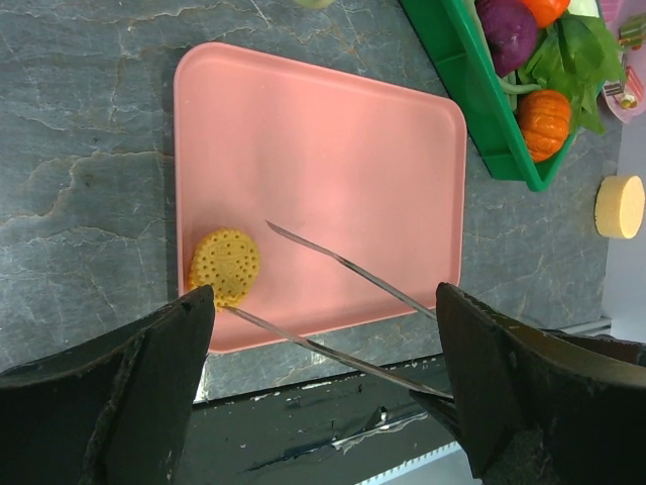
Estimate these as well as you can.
> Is there more horizontal room between the round orange biscuit and the right edge of the photo than between it and the left edge?
Yes.
> Of two statements, 'the round orange biscuit is left of the centre' and 'the round orange biscuit is right of the centre', which is false, the second or the first?
The second.
> If I poke the green basket at (442, 22) on its right side, will it slide toward the centre of the photo?
Yes.
